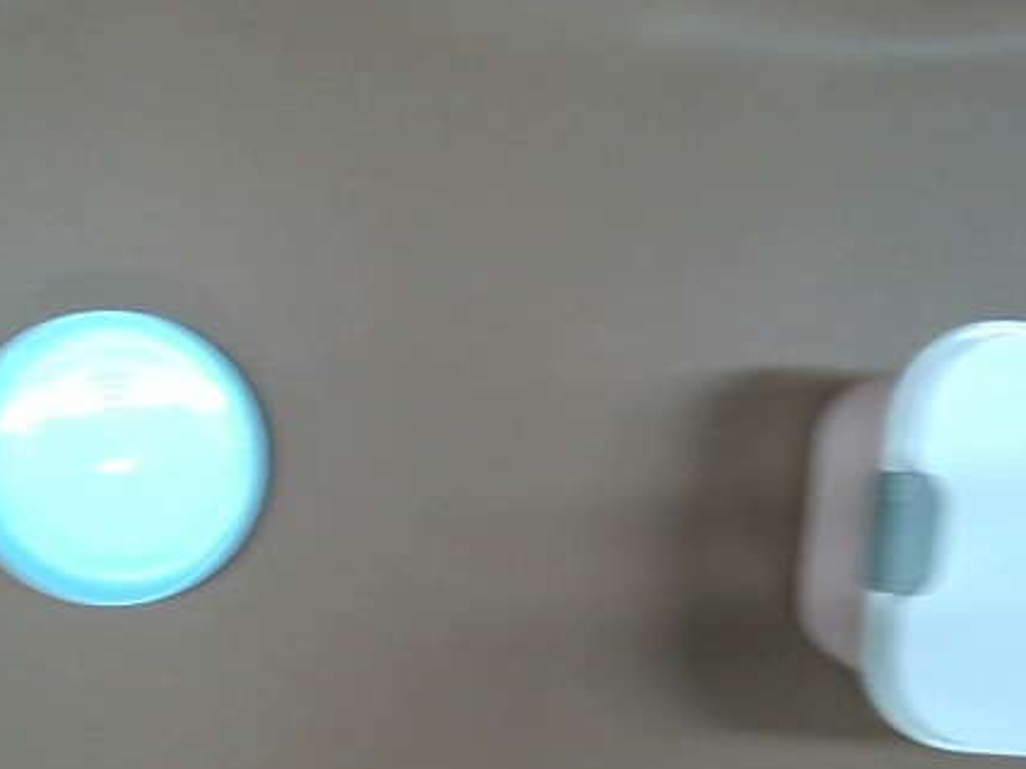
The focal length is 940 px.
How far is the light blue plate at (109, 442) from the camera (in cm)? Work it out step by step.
Physical size ≈ 18.5 cm
Edges: (110, 312), (110, 603)
Size in pixels = 603 - 312 = 291 px
Depth = focal length · physical size / size in pixels = 940 · 18.5 / 291 = 59.8 cm
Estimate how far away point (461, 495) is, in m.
0.629
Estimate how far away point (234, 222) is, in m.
0.603
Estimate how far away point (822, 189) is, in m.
0.638
